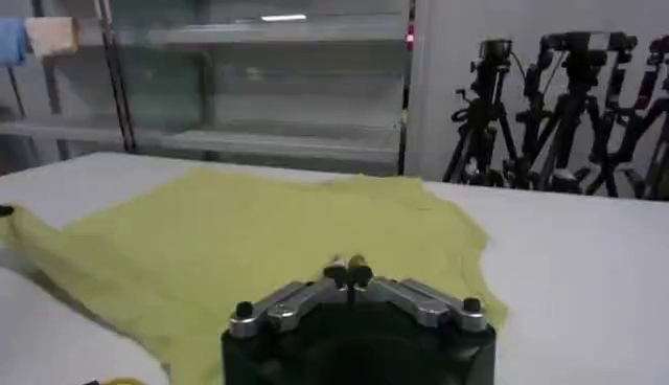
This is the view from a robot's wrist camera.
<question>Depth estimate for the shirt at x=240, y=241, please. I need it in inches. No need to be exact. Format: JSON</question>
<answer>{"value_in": 16}</answer>
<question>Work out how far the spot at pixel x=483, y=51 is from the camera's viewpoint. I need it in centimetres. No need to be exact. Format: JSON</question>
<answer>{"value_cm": 104}</answer>
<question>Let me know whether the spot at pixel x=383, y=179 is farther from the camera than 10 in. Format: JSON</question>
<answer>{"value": true}</answer>
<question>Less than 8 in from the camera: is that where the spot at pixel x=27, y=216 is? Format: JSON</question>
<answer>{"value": false}</answer>
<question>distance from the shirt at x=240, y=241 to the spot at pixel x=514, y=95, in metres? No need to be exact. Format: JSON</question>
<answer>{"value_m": 1.36}</answer>
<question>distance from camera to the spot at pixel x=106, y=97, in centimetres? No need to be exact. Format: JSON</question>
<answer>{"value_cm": 167}</answer>
